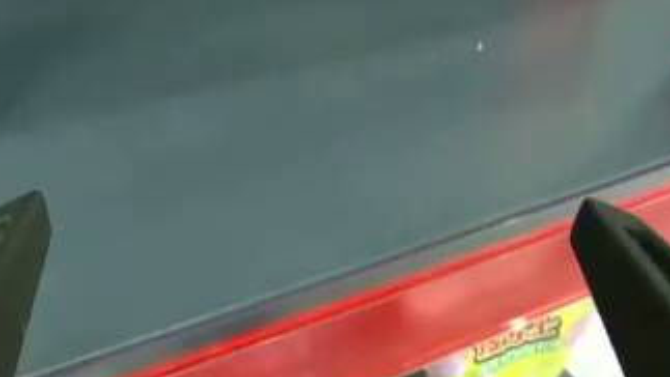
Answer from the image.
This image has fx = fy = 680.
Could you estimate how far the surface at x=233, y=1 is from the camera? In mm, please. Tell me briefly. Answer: The camera is 413 mm from the surface at x=233, y=1.
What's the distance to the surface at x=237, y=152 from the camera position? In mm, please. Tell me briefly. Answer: The surface at x=237, y=152 sits about 304 mm away.
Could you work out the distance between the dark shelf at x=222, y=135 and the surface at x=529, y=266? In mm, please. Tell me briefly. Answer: Approximately 145 mm.
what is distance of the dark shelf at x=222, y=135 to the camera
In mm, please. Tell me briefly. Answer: Estimated at 312 mm.
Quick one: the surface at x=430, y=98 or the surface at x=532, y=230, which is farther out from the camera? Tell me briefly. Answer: The surface at x=430, y=98 is further away.
